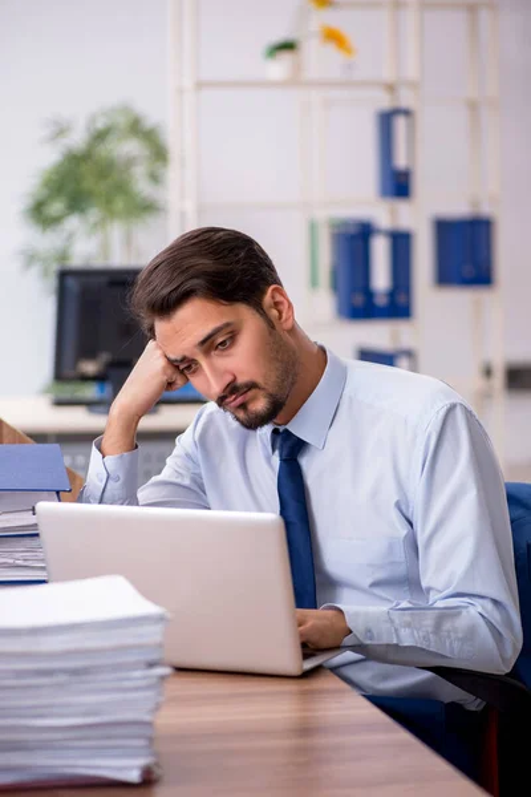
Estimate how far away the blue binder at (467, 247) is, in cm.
560.5
